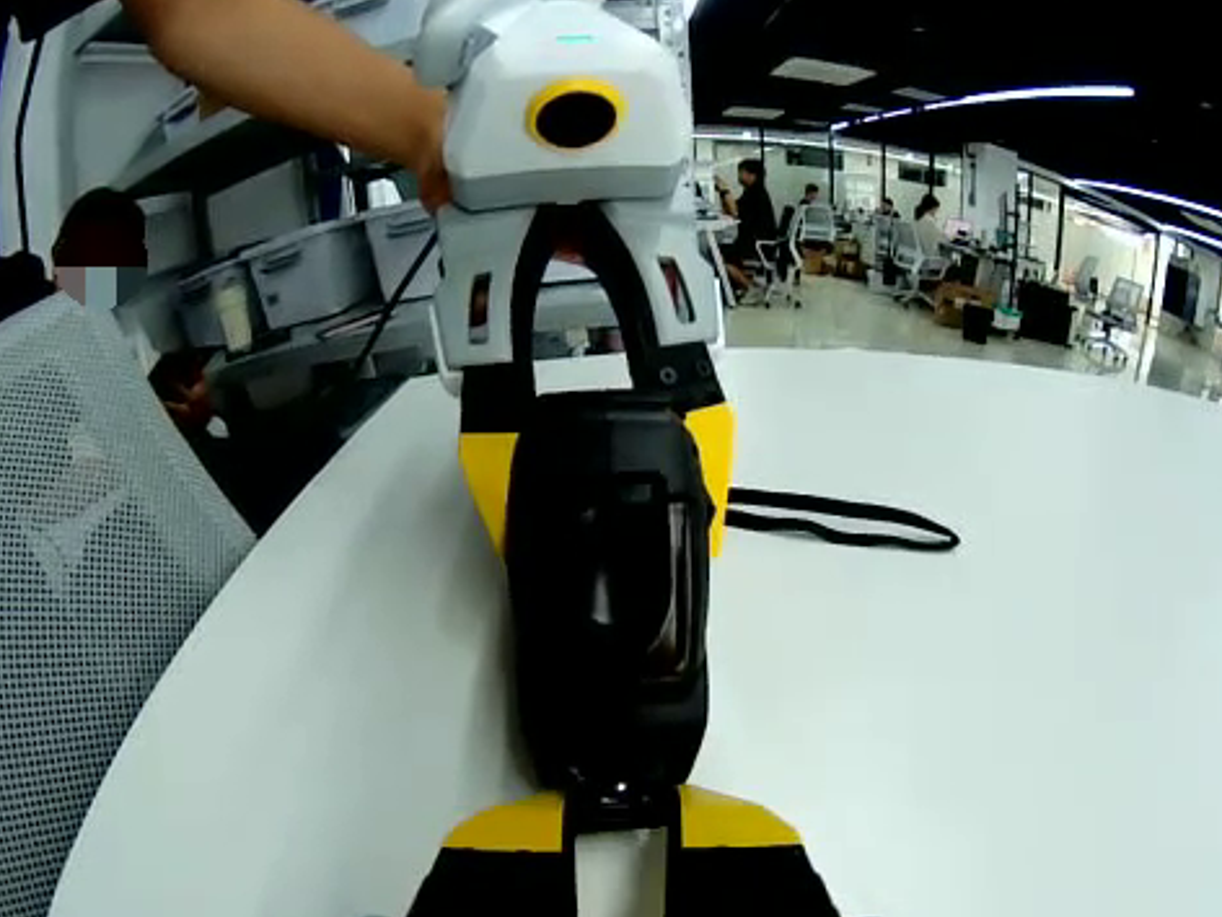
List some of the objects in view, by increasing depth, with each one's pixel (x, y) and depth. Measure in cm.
gray storage bin: [218, 304], 99.2 cm
gray storage bin: [397, 234], 100.5 cm
gray storage bin: [319, 270], 102.5 cm
white office chair: [780, 262], 411.0 cm
white office chair: [915, 268], 416.1 cm
white office chair: [814, 224], 504.8 cm

